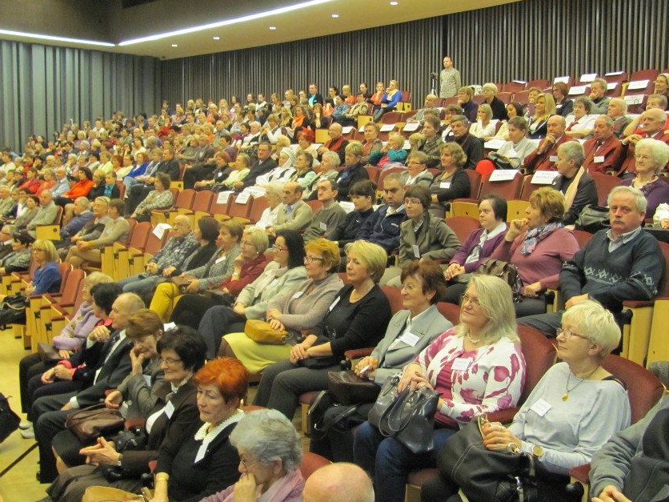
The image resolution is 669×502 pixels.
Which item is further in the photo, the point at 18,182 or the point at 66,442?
the point at 18,182

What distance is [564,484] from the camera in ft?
7.08

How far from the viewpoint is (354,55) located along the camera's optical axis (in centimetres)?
1425

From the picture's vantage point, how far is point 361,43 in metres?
14.1

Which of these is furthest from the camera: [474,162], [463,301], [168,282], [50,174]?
[50,174]

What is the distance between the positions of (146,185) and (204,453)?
6859 mm

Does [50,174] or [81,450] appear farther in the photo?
[50,174]

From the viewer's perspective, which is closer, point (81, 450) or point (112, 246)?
point (81, 450)

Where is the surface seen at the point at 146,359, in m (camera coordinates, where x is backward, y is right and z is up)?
(-3.32, -0.85, -0.49)

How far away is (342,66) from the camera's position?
47.6 ft

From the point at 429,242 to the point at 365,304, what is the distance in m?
1.09

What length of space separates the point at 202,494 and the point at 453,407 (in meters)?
0.87

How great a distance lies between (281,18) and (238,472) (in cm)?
1146

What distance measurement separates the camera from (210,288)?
4.74m

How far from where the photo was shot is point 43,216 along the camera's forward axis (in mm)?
8824

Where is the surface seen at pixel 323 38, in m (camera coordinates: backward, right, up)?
(-14.86, -0.22, 4.34)

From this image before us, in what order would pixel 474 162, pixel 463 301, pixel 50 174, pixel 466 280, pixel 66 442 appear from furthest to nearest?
pixel 50 174, pixel 474 162, pixel 466 280, pixel 66 442, pixel 463 301

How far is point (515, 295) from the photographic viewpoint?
3.43 m

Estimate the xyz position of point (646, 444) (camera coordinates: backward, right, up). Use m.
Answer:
(-1.92, 0.82, -0.51)

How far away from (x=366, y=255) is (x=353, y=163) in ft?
10.5

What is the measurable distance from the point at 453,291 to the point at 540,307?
0.49 metres

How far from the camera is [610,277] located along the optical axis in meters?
3.20

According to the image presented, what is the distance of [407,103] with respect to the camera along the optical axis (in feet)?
36.8
